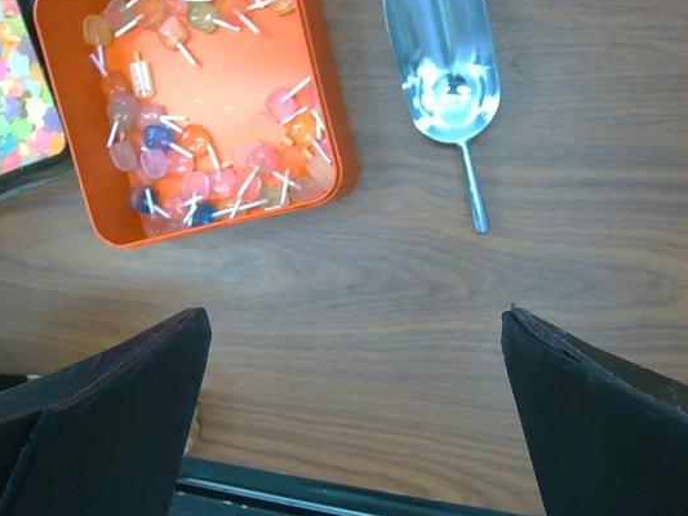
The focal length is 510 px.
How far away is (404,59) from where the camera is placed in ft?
1.002

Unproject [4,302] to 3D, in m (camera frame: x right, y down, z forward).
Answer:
(-0.307, 0.040, 0.462)

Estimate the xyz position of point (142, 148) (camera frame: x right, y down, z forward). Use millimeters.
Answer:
(-155, -84, 393)

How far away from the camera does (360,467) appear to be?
0.410m

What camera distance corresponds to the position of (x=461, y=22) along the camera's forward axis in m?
0.291

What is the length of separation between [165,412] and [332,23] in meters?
0.316

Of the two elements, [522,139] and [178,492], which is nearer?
[522,139]

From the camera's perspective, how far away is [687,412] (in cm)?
7.0

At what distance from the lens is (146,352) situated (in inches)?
4.22

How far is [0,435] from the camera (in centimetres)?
6.5

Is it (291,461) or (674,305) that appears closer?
(674,305)

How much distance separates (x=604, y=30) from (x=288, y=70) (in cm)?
21.4

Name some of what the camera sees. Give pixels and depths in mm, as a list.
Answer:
- silver metal scoop [442, 43]: 299 mm

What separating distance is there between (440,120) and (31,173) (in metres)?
0.305

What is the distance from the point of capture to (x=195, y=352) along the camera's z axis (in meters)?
0.134

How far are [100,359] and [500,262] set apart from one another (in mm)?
302

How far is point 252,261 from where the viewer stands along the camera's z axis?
40.1cm

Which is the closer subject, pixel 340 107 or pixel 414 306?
pixel 340 107
